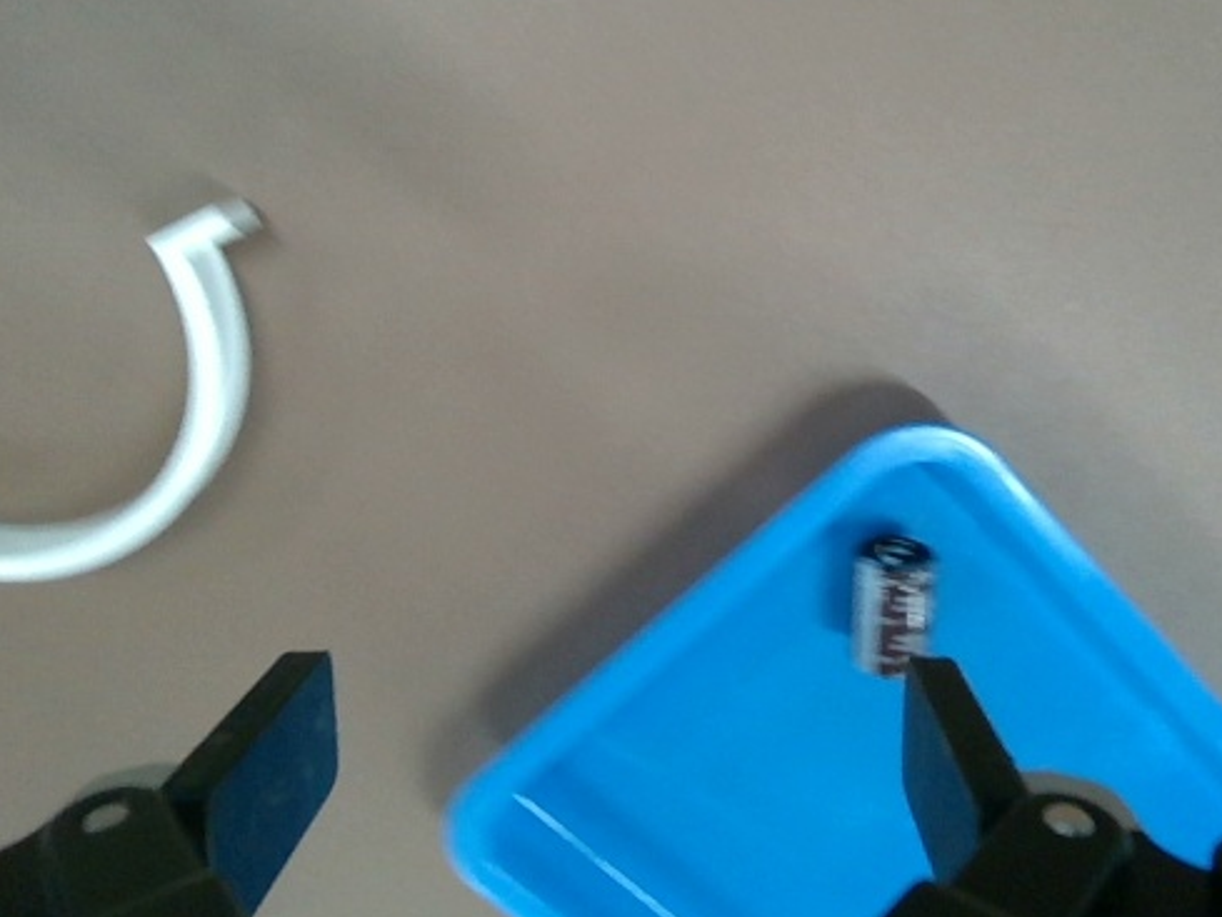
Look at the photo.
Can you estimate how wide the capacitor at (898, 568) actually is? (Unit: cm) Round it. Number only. 3
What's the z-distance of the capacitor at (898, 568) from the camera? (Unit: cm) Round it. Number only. 35
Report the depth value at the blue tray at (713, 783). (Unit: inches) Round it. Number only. 16
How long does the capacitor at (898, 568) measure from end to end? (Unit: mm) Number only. 53
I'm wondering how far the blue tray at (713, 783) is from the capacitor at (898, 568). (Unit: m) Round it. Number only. 0.13
